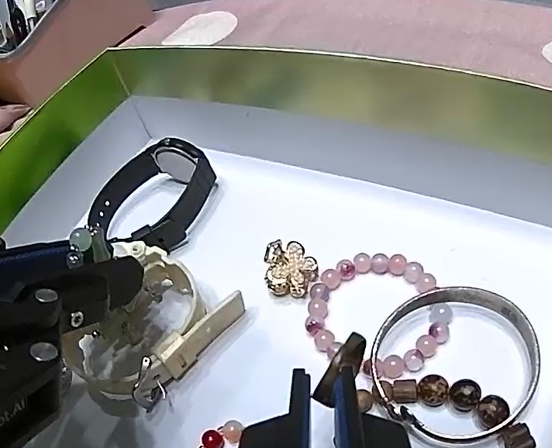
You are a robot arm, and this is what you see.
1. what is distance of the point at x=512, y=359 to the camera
15.8 centimeters
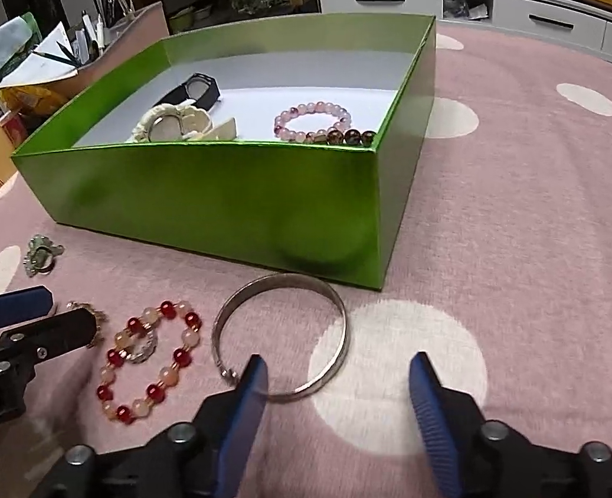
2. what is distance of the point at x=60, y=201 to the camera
22.1 centimeters
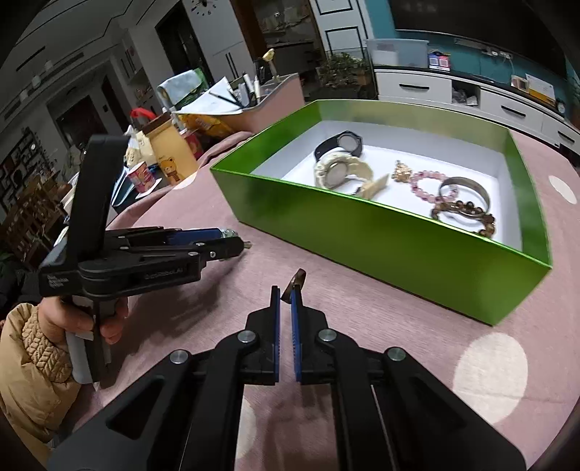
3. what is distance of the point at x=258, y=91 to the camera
42.1 centimeters
